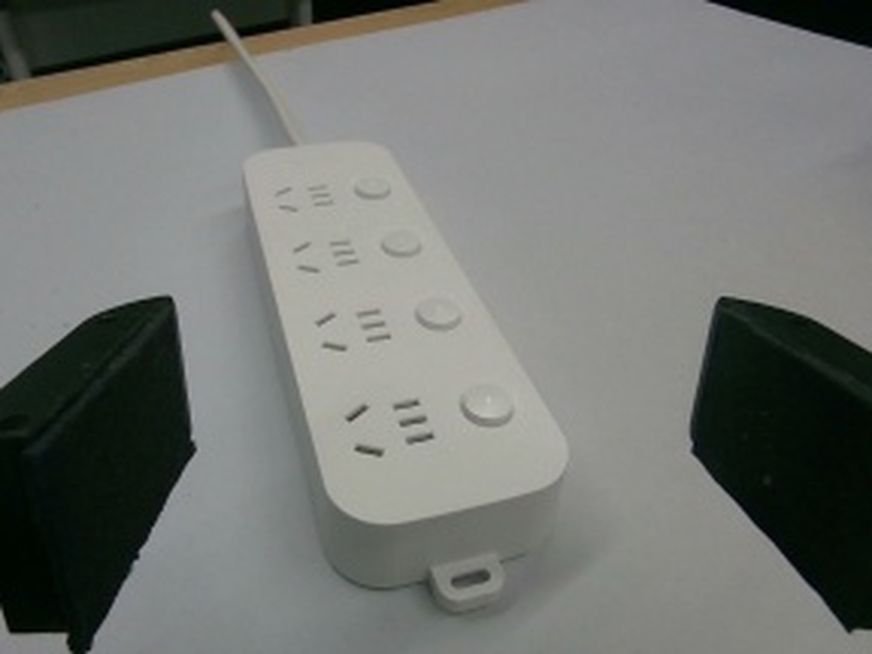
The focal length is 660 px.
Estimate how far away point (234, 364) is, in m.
0.24
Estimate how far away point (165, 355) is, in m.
0.09
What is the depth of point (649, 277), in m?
0.30
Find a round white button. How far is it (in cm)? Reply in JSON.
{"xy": [488, 401], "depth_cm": 18.7}
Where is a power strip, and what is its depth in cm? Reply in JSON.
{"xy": [434, 443], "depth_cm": 17.9}
